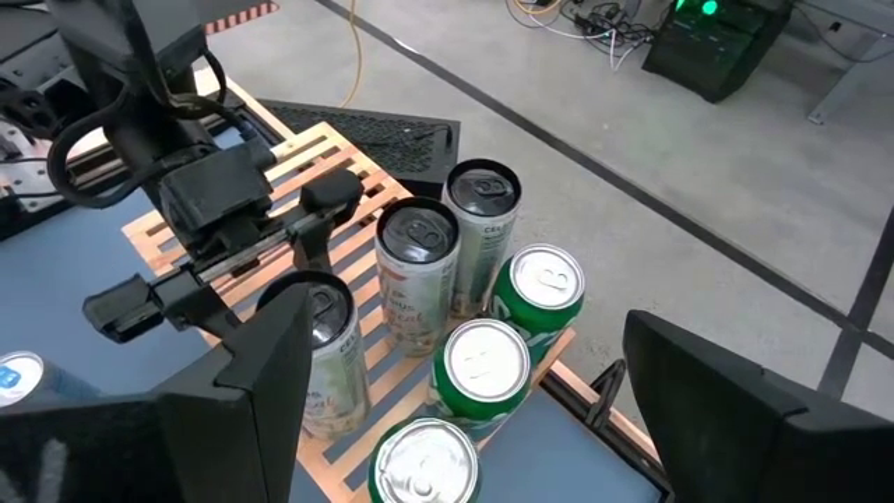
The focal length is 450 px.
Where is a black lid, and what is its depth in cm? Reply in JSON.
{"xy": [482, 182], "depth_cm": 32.9}
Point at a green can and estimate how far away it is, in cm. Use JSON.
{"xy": [538, 288], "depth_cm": 32.3}
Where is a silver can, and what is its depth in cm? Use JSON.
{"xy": [35, 383], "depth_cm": 39.9}
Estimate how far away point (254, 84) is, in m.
2.120
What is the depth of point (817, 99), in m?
2.347
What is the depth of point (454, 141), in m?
1.210
